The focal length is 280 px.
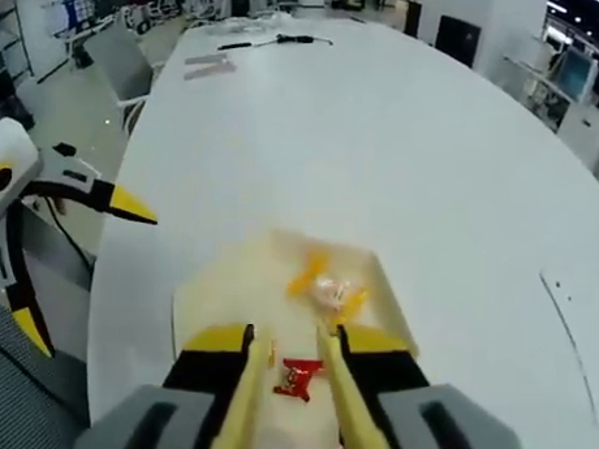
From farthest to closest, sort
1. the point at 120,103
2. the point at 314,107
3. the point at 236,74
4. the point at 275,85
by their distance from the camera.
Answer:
the point at 120,103 > the point at 236,74 > the point at 275,85 > the point at 314,107

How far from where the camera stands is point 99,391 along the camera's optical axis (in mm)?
183

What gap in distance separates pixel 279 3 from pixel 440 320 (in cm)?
622.9

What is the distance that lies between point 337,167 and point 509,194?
31.6 centimetres

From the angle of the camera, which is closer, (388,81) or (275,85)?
(275,85)

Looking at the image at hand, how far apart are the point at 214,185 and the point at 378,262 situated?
0.24 meters

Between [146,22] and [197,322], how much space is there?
6.96 m

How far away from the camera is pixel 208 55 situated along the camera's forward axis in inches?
29.05

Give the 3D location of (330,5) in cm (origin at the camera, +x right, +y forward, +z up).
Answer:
(69.8, 462.5, 483.7)

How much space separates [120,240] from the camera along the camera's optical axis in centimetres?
29.9

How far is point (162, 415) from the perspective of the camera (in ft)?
0.17

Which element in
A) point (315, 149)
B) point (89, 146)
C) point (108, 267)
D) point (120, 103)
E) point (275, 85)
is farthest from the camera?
point (89, 146)

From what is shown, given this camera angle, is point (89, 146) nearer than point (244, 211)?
No

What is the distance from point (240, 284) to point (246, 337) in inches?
6.93

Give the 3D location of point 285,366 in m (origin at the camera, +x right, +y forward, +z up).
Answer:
(-0.011, 0.208, -0.120)

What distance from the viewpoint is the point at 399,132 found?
0.47 metres

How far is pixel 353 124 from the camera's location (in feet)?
1.55

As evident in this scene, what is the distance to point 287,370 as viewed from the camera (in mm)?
218

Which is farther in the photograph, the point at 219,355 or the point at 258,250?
the point at 258,250

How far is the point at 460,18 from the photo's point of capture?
1.75m

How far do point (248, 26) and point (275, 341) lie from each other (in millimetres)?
1254

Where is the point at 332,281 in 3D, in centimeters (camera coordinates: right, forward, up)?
(3.0, 24.6, -5.3)

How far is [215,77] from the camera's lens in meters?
0.62
